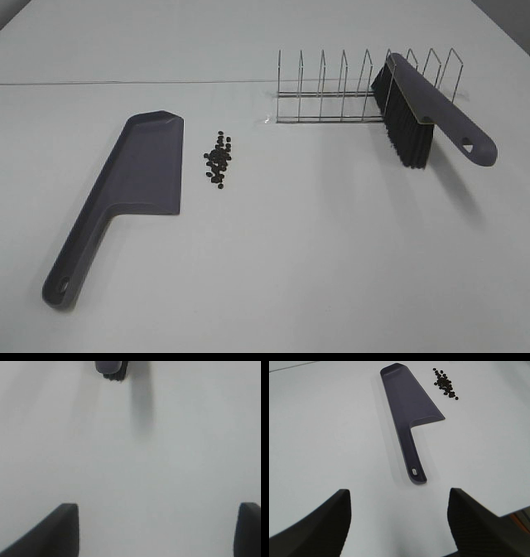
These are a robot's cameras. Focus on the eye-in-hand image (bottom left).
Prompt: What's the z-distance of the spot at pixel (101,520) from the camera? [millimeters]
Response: 381 mm

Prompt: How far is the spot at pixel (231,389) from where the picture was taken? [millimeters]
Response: 511 mm

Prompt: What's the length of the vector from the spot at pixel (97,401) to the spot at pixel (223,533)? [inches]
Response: 9.8 in

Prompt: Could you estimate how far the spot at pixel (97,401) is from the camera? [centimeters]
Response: 49.3 cm

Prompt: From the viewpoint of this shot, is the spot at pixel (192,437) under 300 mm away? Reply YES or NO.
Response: NO

